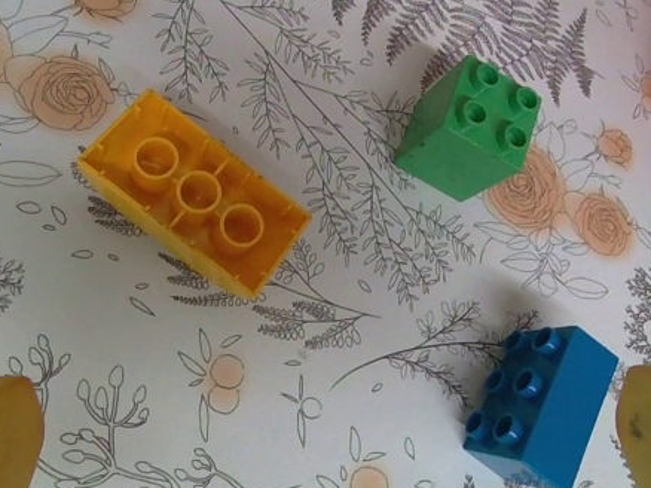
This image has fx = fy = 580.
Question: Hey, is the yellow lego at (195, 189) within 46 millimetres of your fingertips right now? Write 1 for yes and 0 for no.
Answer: 0

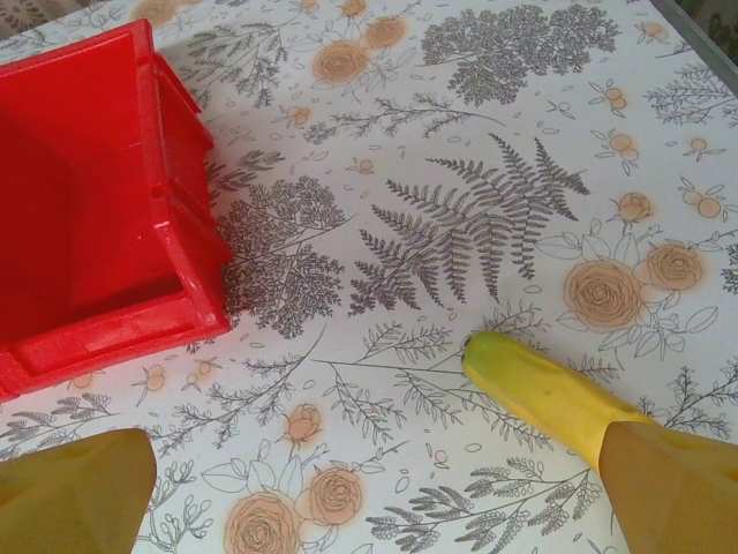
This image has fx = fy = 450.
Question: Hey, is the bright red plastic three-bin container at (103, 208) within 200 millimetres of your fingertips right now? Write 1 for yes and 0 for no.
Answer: 0

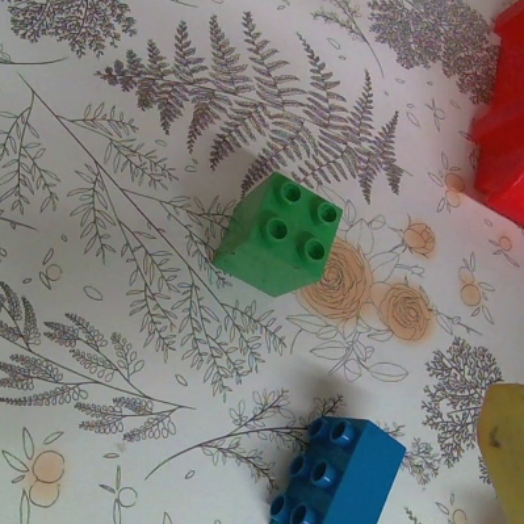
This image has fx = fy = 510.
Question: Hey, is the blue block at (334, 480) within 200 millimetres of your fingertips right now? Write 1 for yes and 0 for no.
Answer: 1

